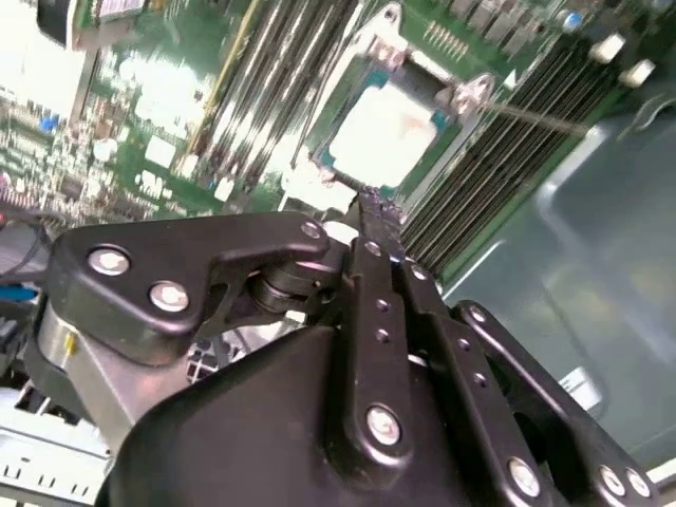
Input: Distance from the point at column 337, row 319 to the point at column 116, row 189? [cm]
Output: approx. 18.8 cm
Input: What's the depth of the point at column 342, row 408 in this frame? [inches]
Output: approx. 2.5 in
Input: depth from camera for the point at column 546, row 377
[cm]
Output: approx. 10.4 cm
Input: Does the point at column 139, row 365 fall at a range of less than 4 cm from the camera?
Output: no
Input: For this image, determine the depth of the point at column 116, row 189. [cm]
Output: approx. 23.2 cm
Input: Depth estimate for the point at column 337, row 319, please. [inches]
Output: approx. 3.9 in
